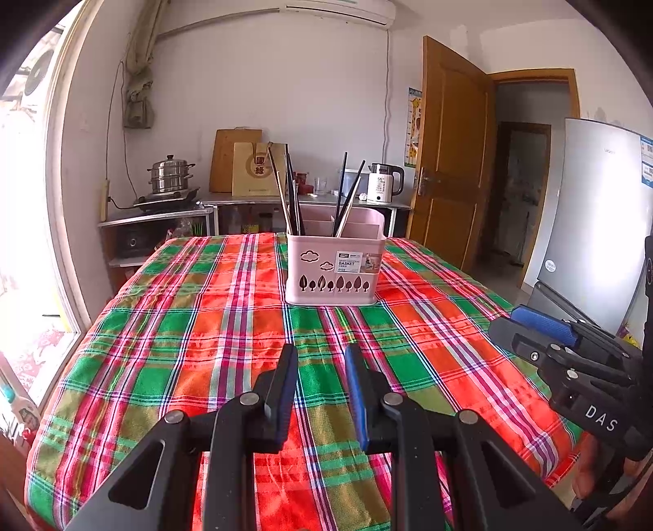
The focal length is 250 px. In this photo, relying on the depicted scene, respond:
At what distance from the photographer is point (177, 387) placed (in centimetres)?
21.5

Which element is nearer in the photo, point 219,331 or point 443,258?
point 219,331

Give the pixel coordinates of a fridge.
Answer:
(600, 213)

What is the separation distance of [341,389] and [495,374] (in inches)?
8.20

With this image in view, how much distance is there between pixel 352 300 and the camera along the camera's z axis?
0.396 m

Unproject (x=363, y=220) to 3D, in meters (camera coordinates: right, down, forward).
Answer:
(0.069, -0.115, 0.426)

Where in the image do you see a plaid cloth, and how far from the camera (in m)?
[195,327], 0.307 m

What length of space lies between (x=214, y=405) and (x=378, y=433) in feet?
0.646

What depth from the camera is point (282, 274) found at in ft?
1.544

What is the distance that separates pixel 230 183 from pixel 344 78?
110.5 centimetres

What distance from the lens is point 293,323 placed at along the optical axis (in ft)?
1.103

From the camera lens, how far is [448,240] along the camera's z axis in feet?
5.386

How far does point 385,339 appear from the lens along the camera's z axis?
12.75 inches

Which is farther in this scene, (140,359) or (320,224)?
(320,224)

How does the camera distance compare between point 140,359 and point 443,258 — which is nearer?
point 140,359

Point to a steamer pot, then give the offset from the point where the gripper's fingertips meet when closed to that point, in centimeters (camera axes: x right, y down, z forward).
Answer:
(169, 178), offset (-86.1, -63.7, 98.7)

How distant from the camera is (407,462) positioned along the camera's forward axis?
0.050 m

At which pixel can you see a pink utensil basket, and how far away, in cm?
(335, 269), 37.0 cm

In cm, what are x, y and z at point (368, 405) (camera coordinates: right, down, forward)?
(1.5, 3.9, 7.5)

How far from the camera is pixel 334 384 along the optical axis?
249 millimetres

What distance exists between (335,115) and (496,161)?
92.96 inches
